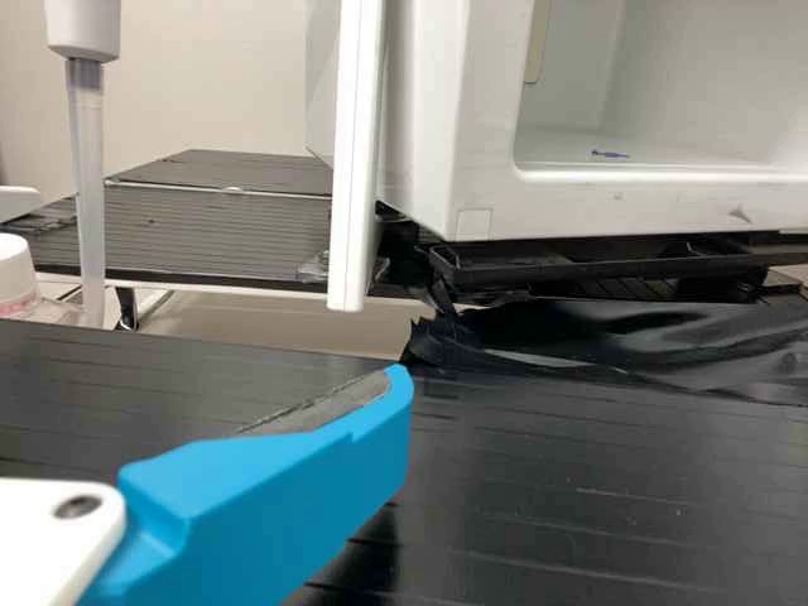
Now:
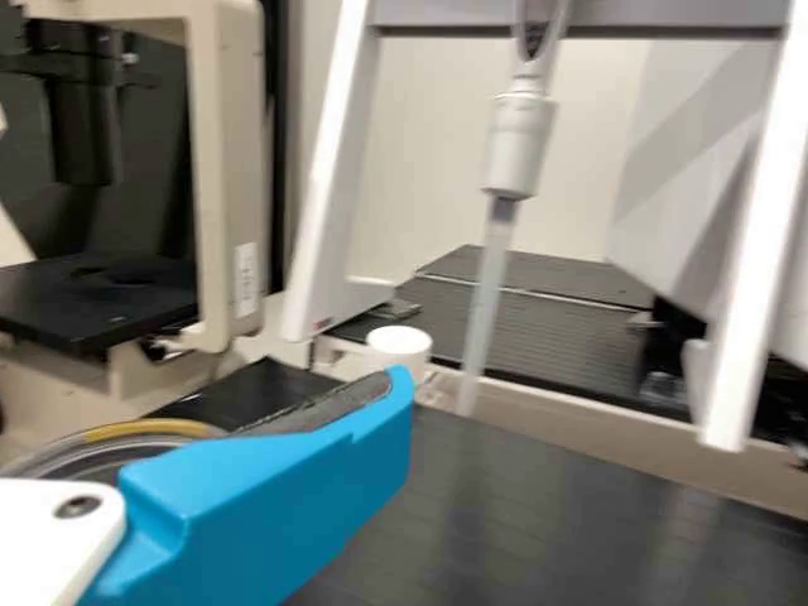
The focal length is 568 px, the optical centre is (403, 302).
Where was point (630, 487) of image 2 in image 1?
[226, 367]
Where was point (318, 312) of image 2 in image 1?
out of view
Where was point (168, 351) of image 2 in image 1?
out of view
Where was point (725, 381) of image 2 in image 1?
[339, 245]
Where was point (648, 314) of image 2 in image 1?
hidden
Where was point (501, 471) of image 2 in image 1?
[73, 379]
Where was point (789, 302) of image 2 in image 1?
[402, 159]
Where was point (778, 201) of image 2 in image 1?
[363, 47]
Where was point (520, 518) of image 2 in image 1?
[65, 426]
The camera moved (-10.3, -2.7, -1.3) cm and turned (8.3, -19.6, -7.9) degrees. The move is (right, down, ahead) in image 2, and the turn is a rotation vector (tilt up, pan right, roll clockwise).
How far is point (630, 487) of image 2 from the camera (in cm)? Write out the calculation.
In image 1: (226, 367)
Lens distortion: small
With the camera's turn undone = (226, 367) rotated by (-8.3, 19.6, 7.9) degrees = (411, 436)
Disparity in x = 411 - 630 = -219 px
Pixels from centre = 411 - 403 = 8 px
Depth = (focal length · move right - pixels from centre · move ahead) / disparity = (568 · (-10.3) - 8 · (-1.3)) / (-219) = (-5850.4 - (-10.4)) / (-219) = -5840 / (-219) = 26.7 cm
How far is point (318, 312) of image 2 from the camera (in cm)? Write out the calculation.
In image 1: out of view, so can't triangulate
Depth by eye ≈ 47.1 cm
